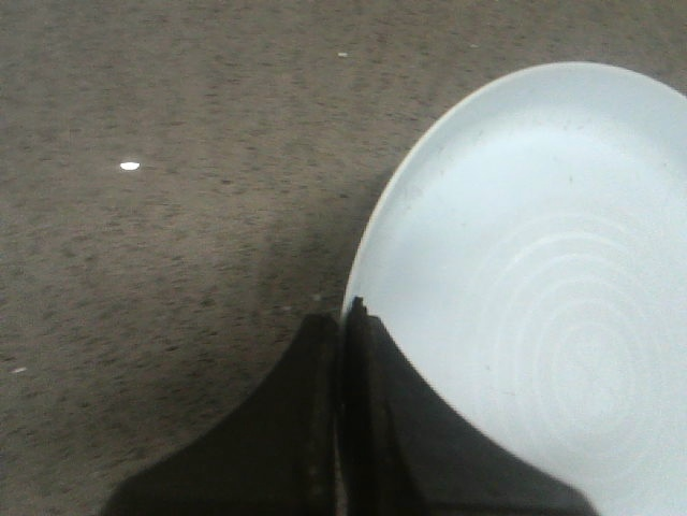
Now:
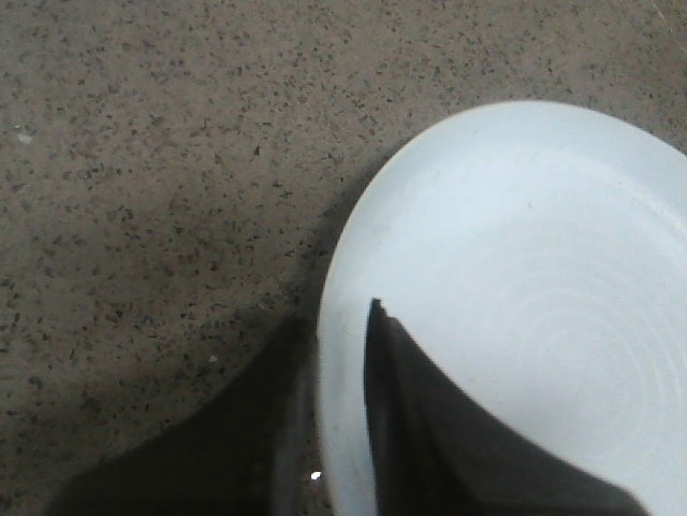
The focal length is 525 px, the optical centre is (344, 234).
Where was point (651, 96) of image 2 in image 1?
out of view
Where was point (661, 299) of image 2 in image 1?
out of view
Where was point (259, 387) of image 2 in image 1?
on the gripper
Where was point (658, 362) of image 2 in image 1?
out of view
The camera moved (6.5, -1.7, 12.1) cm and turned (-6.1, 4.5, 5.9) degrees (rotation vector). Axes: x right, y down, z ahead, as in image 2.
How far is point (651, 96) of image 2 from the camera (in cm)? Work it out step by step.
Match in image 1: out of view, so can't triangulate
Estimated depth ≈ 23.0 cm
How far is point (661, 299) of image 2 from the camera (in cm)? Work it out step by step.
Match in image 1: out of view, so can't triangulate
Estimated depth ≈ 19.1 cm
